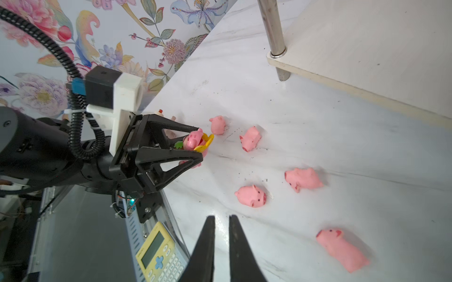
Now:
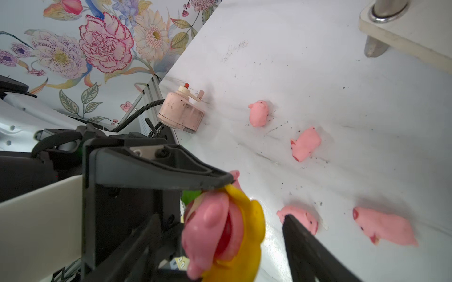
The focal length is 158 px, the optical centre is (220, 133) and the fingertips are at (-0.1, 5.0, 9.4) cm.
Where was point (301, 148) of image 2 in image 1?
[247, 139]
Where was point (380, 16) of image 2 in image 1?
[275, 55]
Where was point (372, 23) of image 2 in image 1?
[272, 59]
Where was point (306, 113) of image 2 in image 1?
[250, 120]
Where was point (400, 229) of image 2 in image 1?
[309, 174]
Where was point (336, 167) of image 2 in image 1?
[273, 151]
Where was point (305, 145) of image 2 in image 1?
[249, 137]
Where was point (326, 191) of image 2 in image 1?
[268, 170]
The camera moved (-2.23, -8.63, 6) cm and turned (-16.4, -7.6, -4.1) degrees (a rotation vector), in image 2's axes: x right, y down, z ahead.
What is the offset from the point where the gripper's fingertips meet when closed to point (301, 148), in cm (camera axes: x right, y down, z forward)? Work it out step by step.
Match in image 1: (247, 139)
Lens distortion: small
Corrected for the turn = (247, 139) rotated by (16.4, 7.6, 4.1) degrees = (272, 95)
Disparity in y = 95 − 148 = -53 px
Pixels from centre = 95 − 133 = -38 px
Depth = (focal length × move down − pixels from centre × move ahead) / disparity = (158 × (-8.63) − (-38) × 6) / (-53) = (-1363.54 − (-228)) / (-53) = -1135.54 / (-53) = 21.4 cm
Right of the camera = (x − centre x) × depth / focal length = (301 − 220) × 21.4 / 158 = 11.0 cm
Down from the camera = (y − centre y) × depth / focal length = (148 − 133) × 21.4 / 158 = 2.0 cm
From the fingertips = (right, down, depth) − fingertips = (11.0, 2.0, 21.4) − (-0.1, 5.0, 9.4) = (11.1, -3.0, 12.0) cm
Between the fingers? no
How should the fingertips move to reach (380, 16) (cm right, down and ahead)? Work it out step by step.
Match in image 1: (275, 55)
Lens distortion: small
Corrected for the turn = (275, 55) rotated by (16.4, 7.6, 4.1) degrees = (325, -15)
Disparity in x = 325 − 380 = -55 px
Pixels from centre = 325 − 220 = 105 px
Depth = (focal length × move right − pixels from centre × move ahead) / disparity = (158 × (-2.23) − 105 × 6) / (-55) = (-352.34 − 630) / (-55) = -982.34 / (-55) = 17.9 cm
Right of the camera ≈ 18.2 cm
Down from the camera ≈ -12.4 cm
From the fingertips = (right, down, depth) − fingertips = (18.2, -12.4, 17.9) − (-0.1, 5.0, 9.4) = (18.3, -17.4, 8.5) cm
Between the fingers? no
